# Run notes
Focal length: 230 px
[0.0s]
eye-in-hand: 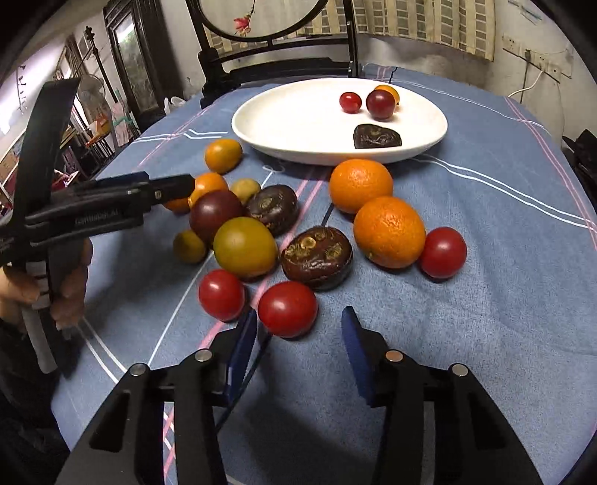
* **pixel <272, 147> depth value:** 17.3 cm
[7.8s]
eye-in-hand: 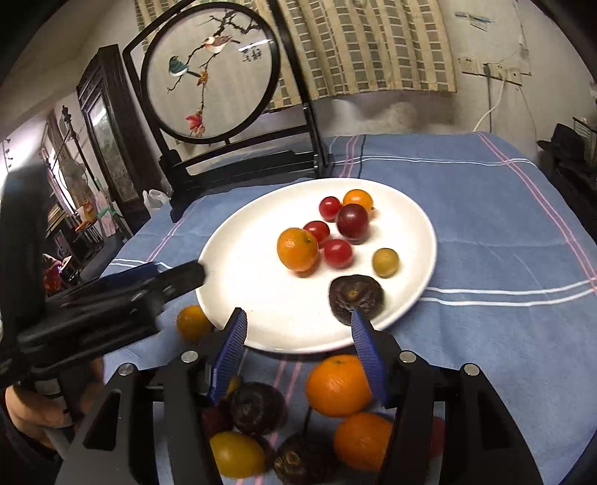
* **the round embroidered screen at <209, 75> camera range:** 29.3 cm
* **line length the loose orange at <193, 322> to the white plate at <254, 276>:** 8.5 cm
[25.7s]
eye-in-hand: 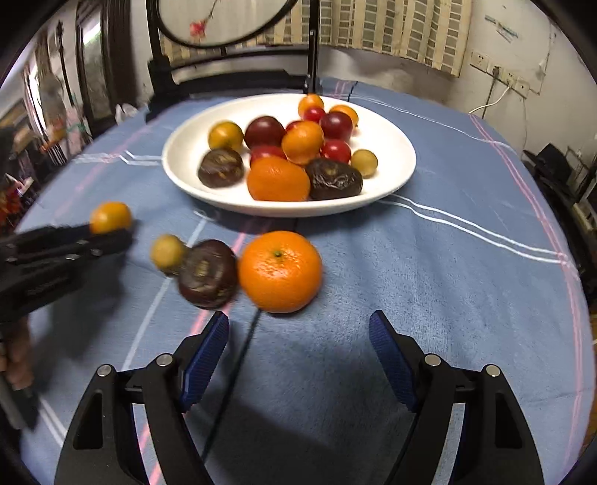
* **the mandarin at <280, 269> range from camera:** 10.8 cm
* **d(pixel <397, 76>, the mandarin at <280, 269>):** 106.9 cm
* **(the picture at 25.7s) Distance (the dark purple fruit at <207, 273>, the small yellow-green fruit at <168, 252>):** 3.6 cm
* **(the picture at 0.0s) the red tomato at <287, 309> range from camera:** 10.9 cm
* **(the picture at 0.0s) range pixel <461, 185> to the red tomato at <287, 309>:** 18.9 cm
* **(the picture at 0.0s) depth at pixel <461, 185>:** 16.7 cm
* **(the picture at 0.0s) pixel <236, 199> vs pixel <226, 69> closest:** pixel <236, 199>
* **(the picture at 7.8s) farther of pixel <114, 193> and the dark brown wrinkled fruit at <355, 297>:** pixel <114, 193>
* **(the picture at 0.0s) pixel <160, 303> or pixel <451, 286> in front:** pixel <451, 286>
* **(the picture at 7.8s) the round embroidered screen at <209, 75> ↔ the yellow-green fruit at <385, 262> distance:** 41.5 cm
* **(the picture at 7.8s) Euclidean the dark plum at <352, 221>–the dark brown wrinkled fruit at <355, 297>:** 9.1 cm
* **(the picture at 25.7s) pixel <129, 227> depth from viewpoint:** 15.3 cm
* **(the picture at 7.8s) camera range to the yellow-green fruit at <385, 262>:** 19.3 cm
